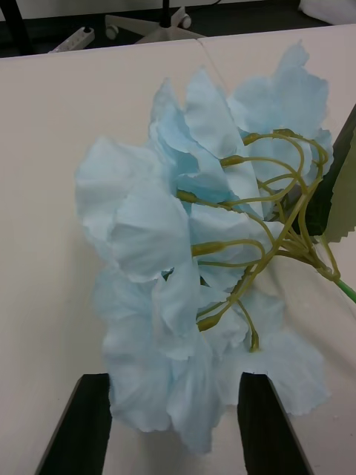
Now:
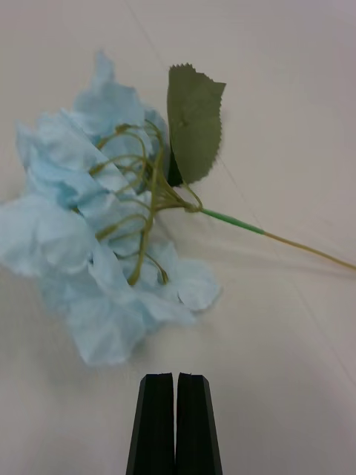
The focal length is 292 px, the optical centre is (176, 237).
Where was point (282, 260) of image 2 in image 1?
out of view
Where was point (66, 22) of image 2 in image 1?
[132, 83]
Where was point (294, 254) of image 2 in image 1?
out of view
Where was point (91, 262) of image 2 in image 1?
moved
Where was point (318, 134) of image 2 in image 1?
out of view
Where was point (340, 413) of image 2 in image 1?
out of view
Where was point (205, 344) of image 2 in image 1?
out of view
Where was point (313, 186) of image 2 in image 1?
out of view
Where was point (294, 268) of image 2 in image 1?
out of view
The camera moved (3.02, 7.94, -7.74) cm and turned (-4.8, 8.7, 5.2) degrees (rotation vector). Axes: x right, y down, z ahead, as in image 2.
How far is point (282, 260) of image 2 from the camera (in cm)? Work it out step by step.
Match in image 1: out of view, so can't triangulate
Estimated depth ~ 23.1 cm
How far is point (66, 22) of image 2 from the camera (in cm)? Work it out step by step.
Match in image 1: (132, 83)
Lens distortion: too large to triangulate
Estimated depth ~ 29.2 cm
